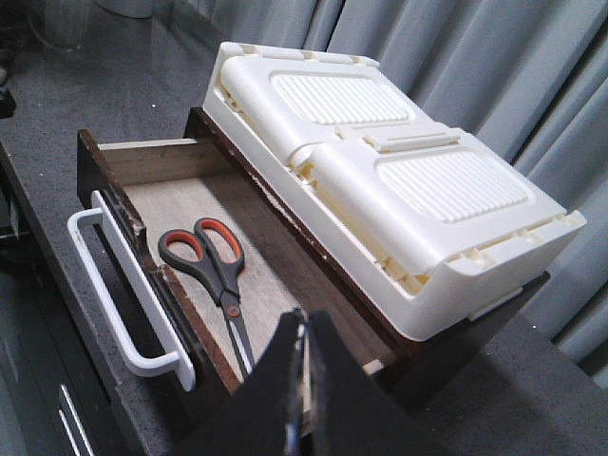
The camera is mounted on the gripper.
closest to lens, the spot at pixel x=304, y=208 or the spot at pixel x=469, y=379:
the spot at pixel x=304, y=208
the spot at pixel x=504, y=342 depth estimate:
70.0 cm
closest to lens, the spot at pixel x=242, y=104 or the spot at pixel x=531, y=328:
the spot at pixel x=242, y=104
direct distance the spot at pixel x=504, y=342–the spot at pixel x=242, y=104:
52.9 cm
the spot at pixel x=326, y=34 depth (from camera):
101.3 cm
